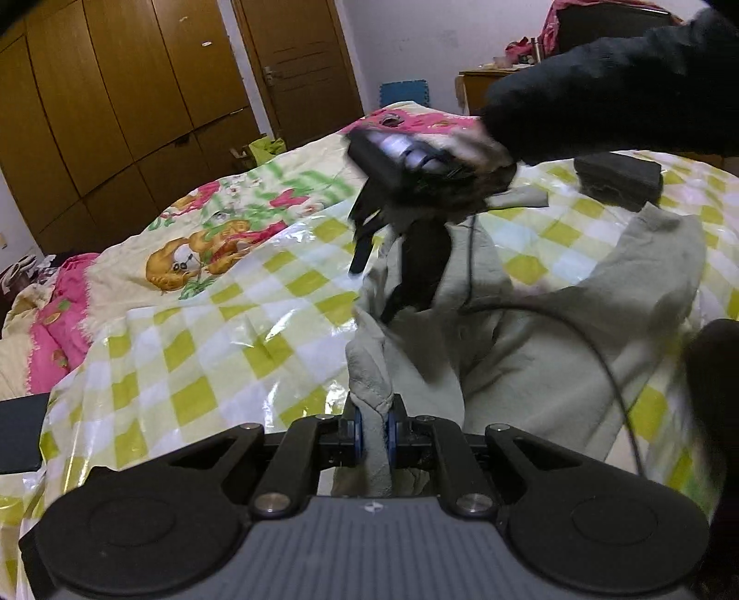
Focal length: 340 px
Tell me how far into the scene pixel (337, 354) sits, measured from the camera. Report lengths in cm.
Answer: approx. 37.5 cm
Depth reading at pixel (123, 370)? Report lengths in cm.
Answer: approx. 43.5 cm
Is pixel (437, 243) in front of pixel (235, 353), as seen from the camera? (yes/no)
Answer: yes
